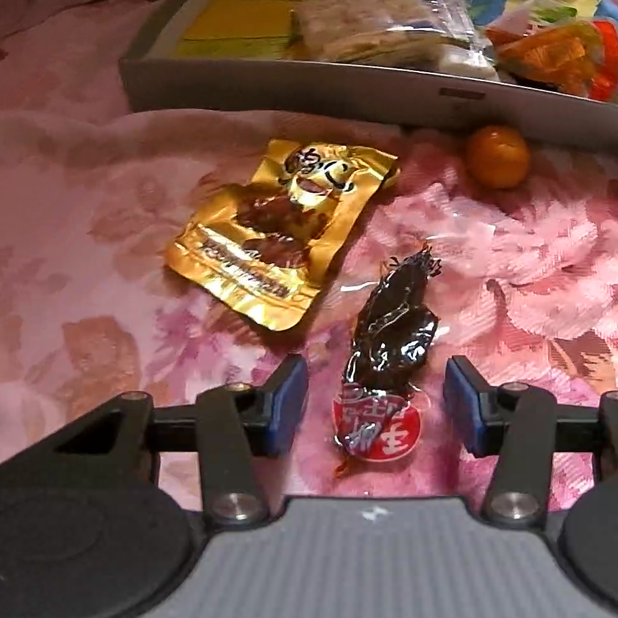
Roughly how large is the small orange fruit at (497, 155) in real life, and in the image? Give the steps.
True span ≈ 3.4 cm
Edges: (497, 125), (497, 189)
Span in the image = 189 − 125 = 64 px
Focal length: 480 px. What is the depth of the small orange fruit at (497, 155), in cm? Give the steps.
Depth = focal length × true span ÷ span in the image = 480 × 3.4 ÷ 64 = 25.5 cm
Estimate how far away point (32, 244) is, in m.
0.175
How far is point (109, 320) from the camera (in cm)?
16.5
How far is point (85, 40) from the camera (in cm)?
28.3
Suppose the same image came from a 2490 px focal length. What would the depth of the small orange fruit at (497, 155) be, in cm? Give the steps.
Depth = focal length × true span ÷ span in the image = 2490 × 3.4 ÷ 64 = 132.3 cm
